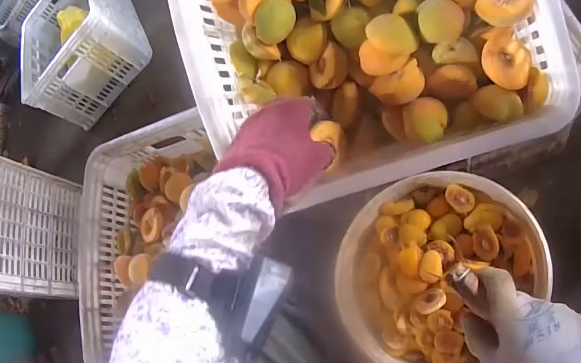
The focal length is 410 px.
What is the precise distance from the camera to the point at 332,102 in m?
0.485

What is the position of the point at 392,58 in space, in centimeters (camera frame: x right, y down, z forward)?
(9.6, -12.1, 38.1)

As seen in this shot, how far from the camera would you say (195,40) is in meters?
0.410

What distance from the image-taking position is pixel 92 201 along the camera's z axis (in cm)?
72.2

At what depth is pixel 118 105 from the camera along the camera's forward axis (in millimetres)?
1199

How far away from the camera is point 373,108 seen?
457mm

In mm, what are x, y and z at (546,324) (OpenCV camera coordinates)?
(173, 99, 230)

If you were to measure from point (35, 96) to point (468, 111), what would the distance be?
3.622 ft

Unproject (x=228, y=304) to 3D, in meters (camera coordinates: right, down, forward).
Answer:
(-0.044, 0.082, 0.269)

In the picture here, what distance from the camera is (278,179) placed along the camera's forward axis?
334 millimetres

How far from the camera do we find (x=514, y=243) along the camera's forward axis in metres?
0.447

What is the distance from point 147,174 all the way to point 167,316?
53.6 centimetres

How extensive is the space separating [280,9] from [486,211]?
34.4 cm

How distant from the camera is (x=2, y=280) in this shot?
2.305 feet

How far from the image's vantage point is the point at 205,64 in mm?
418
